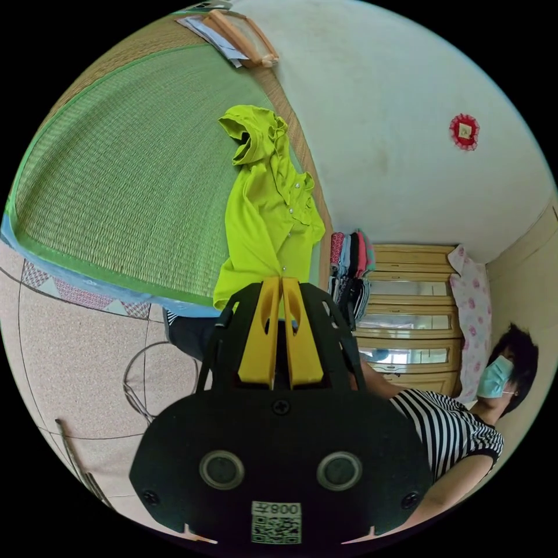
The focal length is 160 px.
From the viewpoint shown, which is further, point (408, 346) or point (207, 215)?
point (408, 346)

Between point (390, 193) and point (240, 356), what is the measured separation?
166.3 cm

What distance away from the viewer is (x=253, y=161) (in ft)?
1.234

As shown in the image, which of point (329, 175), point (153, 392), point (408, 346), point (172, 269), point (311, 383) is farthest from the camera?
point (408, 346)

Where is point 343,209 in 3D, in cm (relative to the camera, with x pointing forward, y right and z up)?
(153.3, 65.6, 77.3)

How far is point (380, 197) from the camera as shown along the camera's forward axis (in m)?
1.205

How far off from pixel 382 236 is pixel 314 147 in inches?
56.33

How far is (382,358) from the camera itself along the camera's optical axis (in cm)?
171.2

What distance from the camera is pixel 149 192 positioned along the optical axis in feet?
0.610

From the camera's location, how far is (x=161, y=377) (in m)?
0.736

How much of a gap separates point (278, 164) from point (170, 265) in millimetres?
498

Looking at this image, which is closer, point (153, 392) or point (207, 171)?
point (207, 171)

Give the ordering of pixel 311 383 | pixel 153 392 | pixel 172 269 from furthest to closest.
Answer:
pixel 153 392
pixel 172 269
pixel 311 383

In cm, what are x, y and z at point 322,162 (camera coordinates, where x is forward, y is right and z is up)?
(101.5, 31.7, 91.6)

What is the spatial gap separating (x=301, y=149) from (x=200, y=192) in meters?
0.836

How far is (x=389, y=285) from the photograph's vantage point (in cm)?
179.8

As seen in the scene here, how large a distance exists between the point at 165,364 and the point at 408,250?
267.4 cm

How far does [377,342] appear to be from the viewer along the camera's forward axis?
1.764 meters

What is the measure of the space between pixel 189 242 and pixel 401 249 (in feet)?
7.490

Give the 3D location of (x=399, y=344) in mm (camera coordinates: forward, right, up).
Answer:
(1646, 1476, -764)

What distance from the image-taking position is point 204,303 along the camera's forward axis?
0.991 ft

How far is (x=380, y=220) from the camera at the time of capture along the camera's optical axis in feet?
5.011

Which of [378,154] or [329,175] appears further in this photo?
[329,175]
